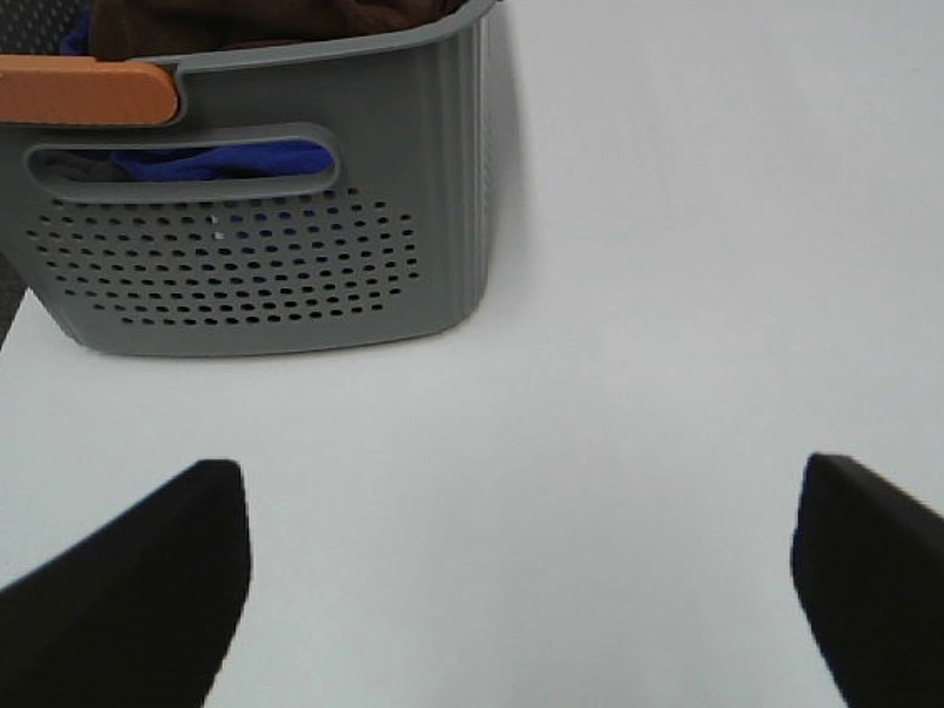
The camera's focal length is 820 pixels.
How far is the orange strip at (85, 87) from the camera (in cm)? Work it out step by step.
Physical size ≈ 2.5 cm
Opposite edges: (85, 124), (86, 56)
Size in the image = √((86 - 85)² + (124 - 56)²) = 68 px
Distance from the camera = focal length × physical size / size in the image = 820 × 2.5 / 68 = 30.1 cm
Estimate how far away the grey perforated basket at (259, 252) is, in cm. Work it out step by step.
Physical size ≈ 23.4 cm
Opposite edges: (36, 294), (483, 122)
Size in the image = √((483 - 36)² + (294 - 122)²) = 479 px
Distance from the camera = focal length × physical size / size in the image = 820 × 23.4 / 479 = 40.1 cm
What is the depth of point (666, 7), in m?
0.677
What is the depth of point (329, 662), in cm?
34.1
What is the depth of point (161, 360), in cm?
44.4
